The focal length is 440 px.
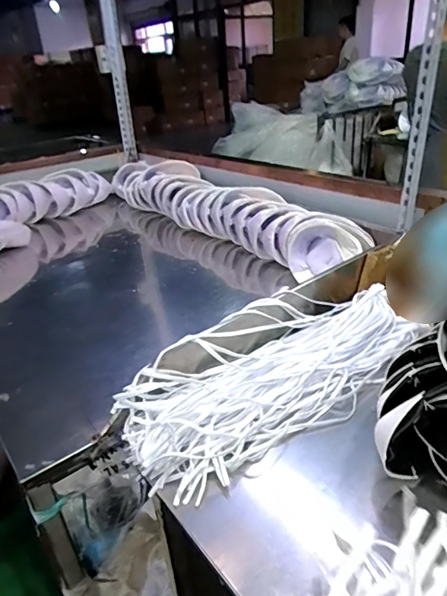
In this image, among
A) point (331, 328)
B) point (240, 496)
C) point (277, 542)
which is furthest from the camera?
point (331, 328)

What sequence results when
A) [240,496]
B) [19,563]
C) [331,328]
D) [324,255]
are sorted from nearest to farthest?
[240,496]
[331,328]
[324,255]
[19,563]

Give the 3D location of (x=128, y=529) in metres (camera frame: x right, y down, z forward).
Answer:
(-0.265, 0.648, 1.237)

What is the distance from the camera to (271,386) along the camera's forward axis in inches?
24.82

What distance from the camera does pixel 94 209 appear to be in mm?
1655

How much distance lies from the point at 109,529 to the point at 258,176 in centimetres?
114.9

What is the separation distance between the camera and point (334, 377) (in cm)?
66.3

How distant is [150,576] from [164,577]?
0.04 m

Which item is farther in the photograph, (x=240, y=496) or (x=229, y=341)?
(x=229, y=341)

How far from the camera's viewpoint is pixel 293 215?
3.340 feet

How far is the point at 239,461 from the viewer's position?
0.55 metres

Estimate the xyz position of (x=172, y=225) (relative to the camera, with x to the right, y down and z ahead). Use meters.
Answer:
(-0.163, -0.231, 1.407)

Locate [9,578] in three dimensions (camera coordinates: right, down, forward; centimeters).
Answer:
(-60.2, 78.7, 124.3)

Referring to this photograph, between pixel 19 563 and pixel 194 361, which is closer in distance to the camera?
pixel 194 361

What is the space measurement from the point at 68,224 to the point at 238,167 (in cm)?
65.5

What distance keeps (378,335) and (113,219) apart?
1312 mm

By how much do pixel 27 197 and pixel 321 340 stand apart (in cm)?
120.0

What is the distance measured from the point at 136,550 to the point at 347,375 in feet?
2.77

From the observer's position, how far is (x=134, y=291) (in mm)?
995

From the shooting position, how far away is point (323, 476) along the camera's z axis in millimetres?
532

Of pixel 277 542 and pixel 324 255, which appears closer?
pixel 277 542

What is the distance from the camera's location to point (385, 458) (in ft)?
1.58

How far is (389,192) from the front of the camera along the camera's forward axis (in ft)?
3.69
